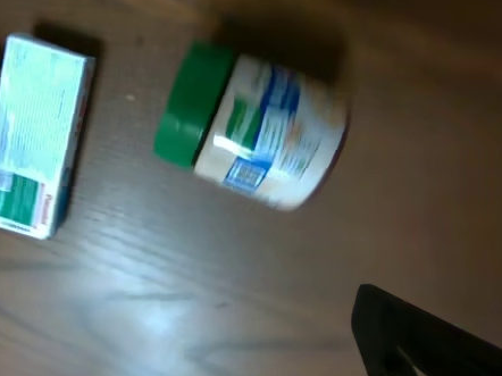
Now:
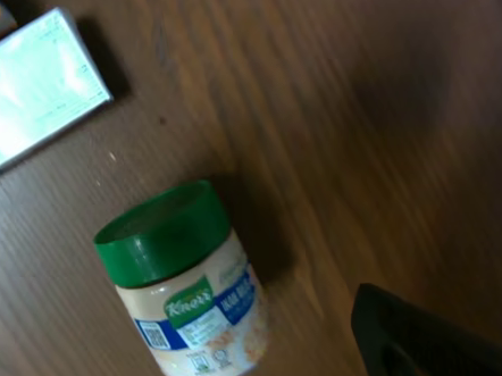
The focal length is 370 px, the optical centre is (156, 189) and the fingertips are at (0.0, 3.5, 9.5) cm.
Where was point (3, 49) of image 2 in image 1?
[3, 91]
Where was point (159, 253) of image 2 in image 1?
[190, 112]
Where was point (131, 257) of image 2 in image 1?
[179, 137]
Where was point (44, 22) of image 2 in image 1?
[9, 51]
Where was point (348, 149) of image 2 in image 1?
out of view
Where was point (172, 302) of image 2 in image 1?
[231, 135]
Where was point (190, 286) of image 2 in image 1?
[232, 111]
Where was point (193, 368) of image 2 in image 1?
[293, 175]
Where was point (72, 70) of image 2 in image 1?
[49, 64]
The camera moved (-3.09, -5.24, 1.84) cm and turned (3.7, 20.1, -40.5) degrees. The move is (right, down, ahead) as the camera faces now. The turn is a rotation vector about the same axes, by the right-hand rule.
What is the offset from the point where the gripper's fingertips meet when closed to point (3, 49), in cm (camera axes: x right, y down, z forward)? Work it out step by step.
Same point in image 1: (3, 91)
Lens distortion: small
Without the rotation = (3, 91) rotated by (-3.7, -20.1, 40.5) degrees = (-42, -37)
Parallax in y = -37 - 49 = -86 px
Pixels from centre = -37 - 189 = -226 px
Depth = (focal length * move down - pixels from centre * move ahead) / parallax = (370 * (-5.24) - (-226) * 1.84) / (-86) = (-1938.8 - (-415.84)) / (-86) = -1522.96 / (-86) = 17.7 cm
Right of the camera = (x - centre x) * depth / focal length = (3 - 156) * 17.7 / 370 = -7.3 cm
Down from the camera = (y - centre y) * depth / focal length = (49 - 189) * 17.7 / 370 = -6.7 cm
From the fingertips = (right, down, depth) - fingertips = (-7.3, -6.7, 17.7) - (0.0, 3.5, 9.5) = (-7.3, -10.2, 8.2) cm
Between the fingers? no
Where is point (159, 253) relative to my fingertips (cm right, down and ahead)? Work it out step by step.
Same point in image 1: (190, 112)
Lens distortion: small
Without the rotation = (190, 112) rotated by (-3.7, -20.1, 40.5) degrees = (104, 131)
Parallax in y = 131 - 253 = -122 px
Pixels from centre = 131 - 189 = -58 px
Depth = (focal length * move down - pixels from centre * move ahead) / parallax = (370 * (-5.24) - (-58) * 1.84) / (-122) = (-1938.8 - (-106.72)) / (-122) = -1832.08 / (-122) = 15.0 cm
Right of the camera = (x - centre x) * depth / focal length = (159 - 156) * 15.0 / 370 = 0.1 cm
Down from the camera = (y - centre y) * depth / focal length = (253 - 189) * 15.0 / 370 = 2.6 cm
From the fingertips = (right, down, depth) - fingertips = (0.1, 2.6, 15.0) - (0.0, 3.5, 9.5) = (0.1, -0.9, 5.5) cm
Between the fingers? no
